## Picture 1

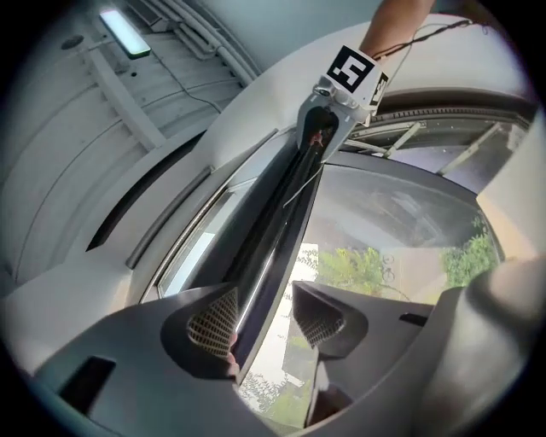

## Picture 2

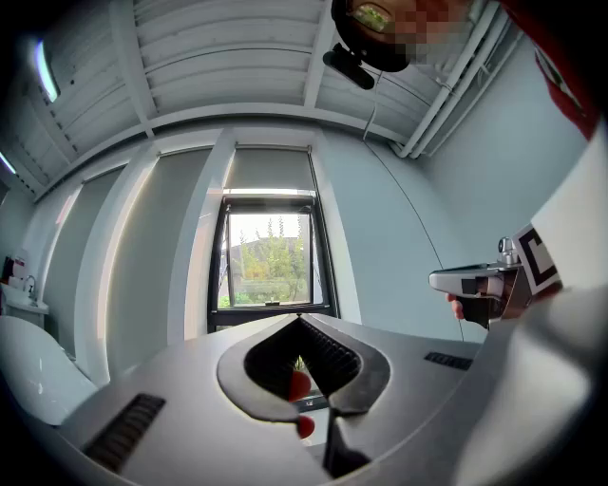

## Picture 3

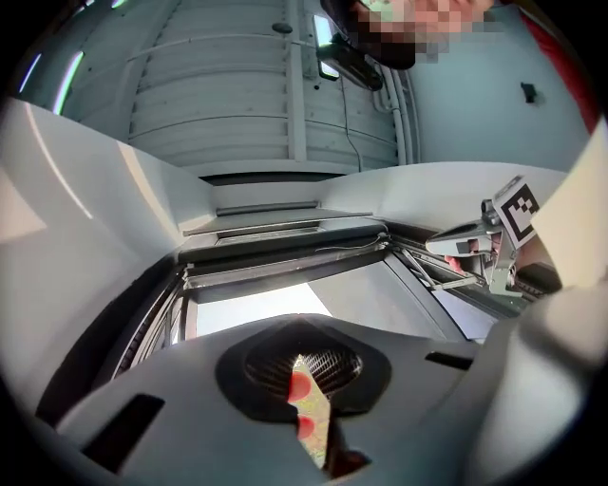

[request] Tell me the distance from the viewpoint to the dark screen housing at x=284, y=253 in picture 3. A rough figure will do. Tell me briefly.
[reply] Depth: 14in.
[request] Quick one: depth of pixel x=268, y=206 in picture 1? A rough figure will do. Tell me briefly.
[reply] That's 8in.
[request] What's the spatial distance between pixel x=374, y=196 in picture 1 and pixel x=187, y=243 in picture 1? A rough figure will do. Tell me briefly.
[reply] I'd say 32in.
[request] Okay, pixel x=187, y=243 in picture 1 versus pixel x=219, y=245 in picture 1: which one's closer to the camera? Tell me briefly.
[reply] Pixel x=219, y=245 in picture 1 is nearer the lens.
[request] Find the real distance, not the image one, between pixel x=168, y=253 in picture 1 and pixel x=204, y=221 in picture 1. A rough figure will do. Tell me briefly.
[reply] Estimated: 23in.
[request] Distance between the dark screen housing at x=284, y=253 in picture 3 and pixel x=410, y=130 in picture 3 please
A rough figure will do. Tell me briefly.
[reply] I'd say 82in.
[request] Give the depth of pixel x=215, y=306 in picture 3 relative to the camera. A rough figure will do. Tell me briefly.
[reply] Its depth is about 12in.
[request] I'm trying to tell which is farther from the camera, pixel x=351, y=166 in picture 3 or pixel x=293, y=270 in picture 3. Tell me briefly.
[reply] The farther one is pixel x=351, y=166 in picture 3.
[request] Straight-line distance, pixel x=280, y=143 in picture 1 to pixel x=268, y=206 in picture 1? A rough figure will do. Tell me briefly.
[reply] Close to 15in.
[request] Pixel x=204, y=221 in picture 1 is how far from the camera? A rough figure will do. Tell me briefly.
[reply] That's 28in.
